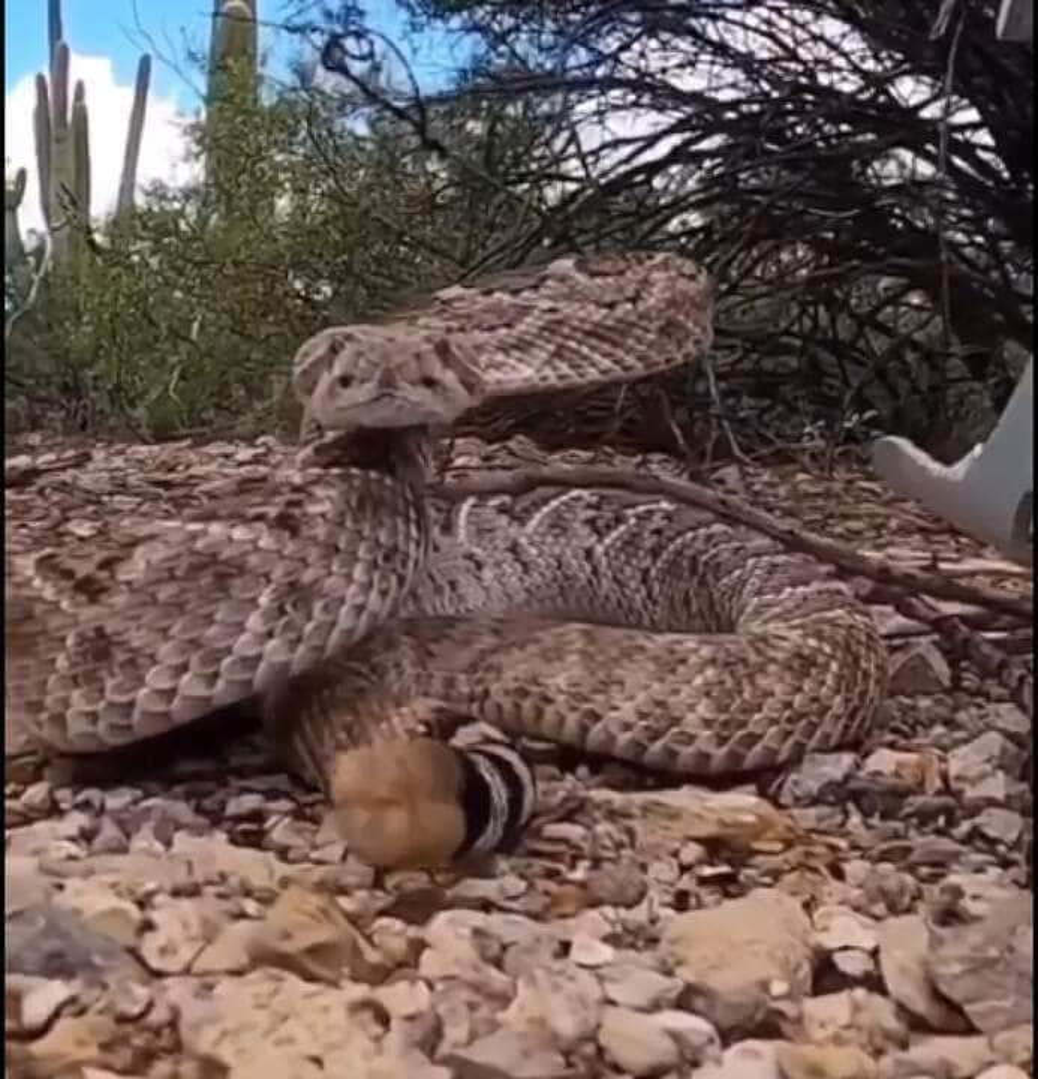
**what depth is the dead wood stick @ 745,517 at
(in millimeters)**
1011

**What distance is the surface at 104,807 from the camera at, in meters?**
0.937

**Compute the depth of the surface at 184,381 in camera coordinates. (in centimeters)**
99.3

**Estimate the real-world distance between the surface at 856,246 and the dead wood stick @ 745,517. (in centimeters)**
9.2

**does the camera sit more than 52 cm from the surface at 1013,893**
yes

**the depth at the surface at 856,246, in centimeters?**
100.4

